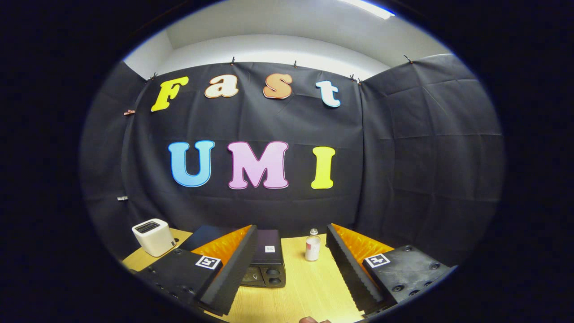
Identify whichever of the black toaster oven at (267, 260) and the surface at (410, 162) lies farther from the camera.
the surface at (410, 162)
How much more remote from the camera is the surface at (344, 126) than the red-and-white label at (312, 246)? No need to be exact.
510 millimeters
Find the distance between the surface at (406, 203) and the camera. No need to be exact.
698 millimeters
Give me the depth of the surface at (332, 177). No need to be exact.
964 millimeters
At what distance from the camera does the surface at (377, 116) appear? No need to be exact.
928 millimeters
